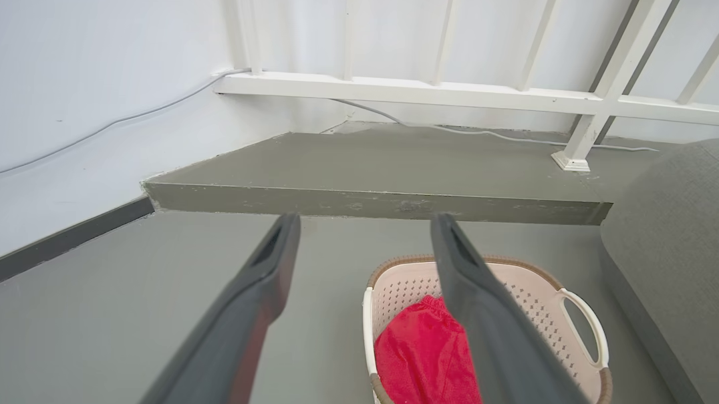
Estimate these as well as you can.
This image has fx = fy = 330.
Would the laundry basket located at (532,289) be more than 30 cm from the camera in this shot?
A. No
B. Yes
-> B. Yes
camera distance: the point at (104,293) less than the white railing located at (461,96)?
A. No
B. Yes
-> B. Yes
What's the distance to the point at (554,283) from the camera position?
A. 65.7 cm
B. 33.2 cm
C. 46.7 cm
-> C. 46.7 cm
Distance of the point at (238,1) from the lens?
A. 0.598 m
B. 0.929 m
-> A. 0.598 m
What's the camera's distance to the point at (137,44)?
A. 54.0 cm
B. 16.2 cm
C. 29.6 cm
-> A. 54.0 cm
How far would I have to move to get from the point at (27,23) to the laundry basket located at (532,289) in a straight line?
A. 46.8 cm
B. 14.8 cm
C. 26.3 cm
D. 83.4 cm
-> D. 83.4 cm
